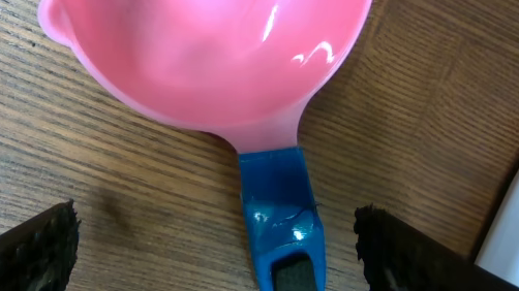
Counting only the direction the gripper points, the pink plastic scoop at (204, 13) is ahead of the jaw tips by 1.3 in.
Relative to where the gripper currently aims, the pink plastic scoop at (204, 13) lies 0.2 in to the left and 2.1 in up.
